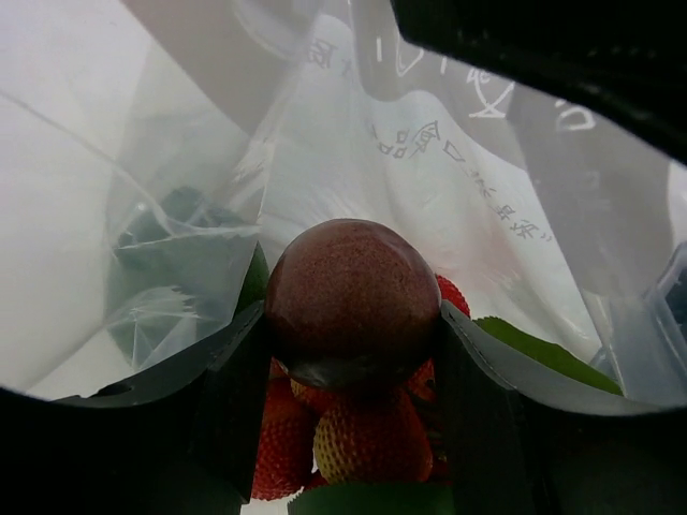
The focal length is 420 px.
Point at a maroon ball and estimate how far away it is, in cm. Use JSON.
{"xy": [354, 299], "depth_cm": 11.5}
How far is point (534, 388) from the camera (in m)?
0.073
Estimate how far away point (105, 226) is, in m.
0.207
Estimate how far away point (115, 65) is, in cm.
21.5
